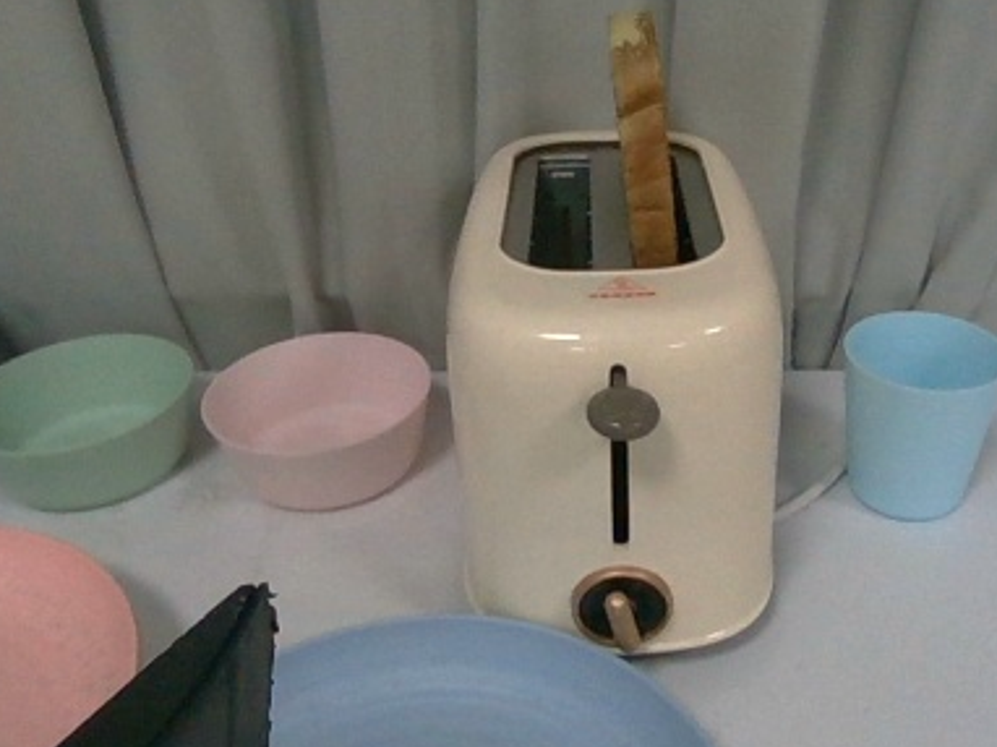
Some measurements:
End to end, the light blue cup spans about 0.10 meters.
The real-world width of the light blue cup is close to 0.07 meters.
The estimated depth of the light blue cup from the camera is 0.47 meters.
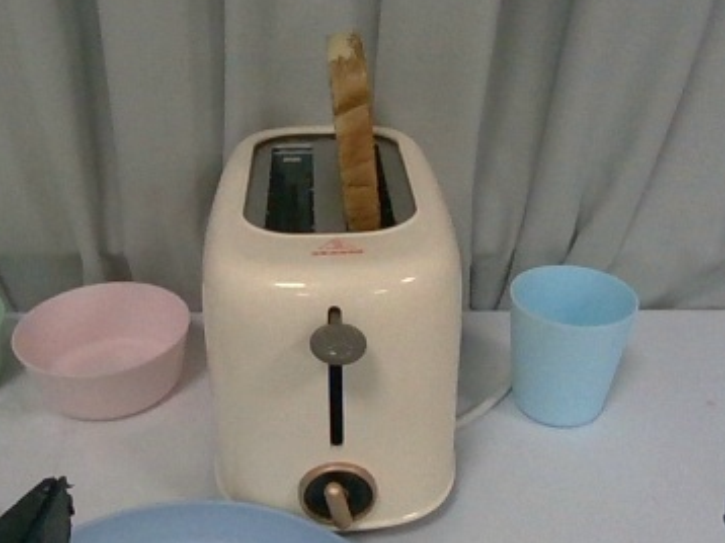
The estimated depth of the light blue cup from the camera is 0.48 meters.
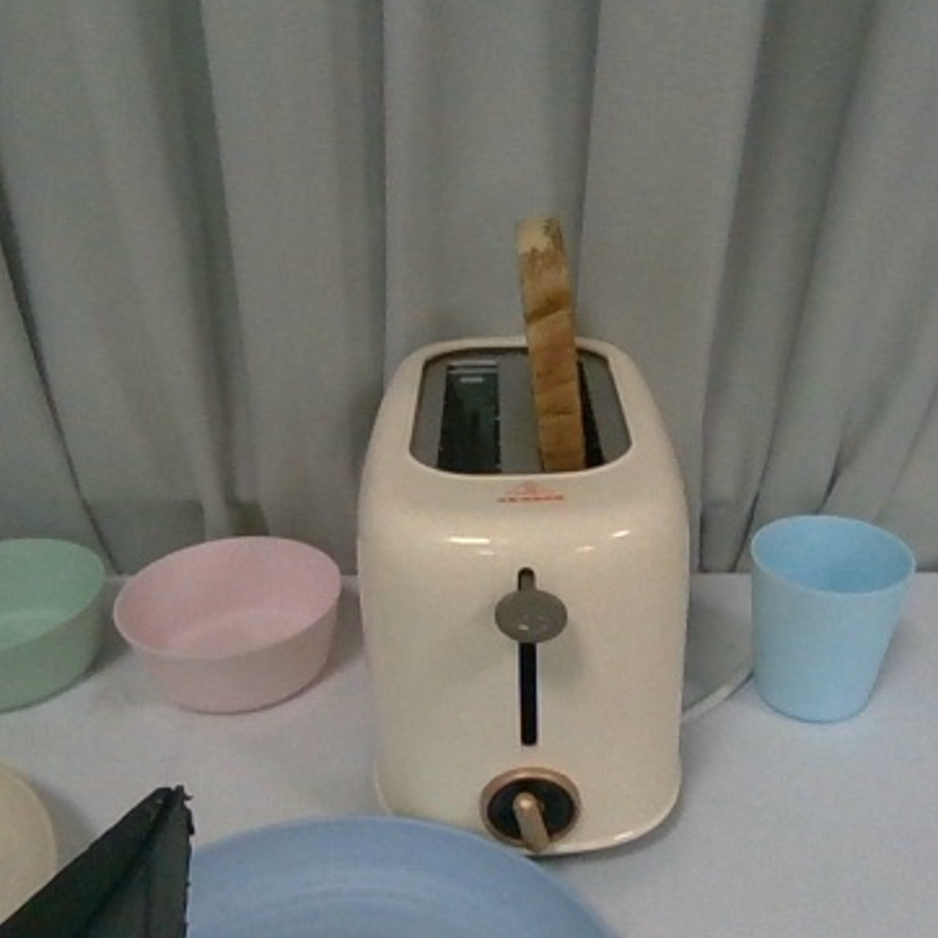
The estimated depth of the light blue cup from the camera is 0.48 meters.
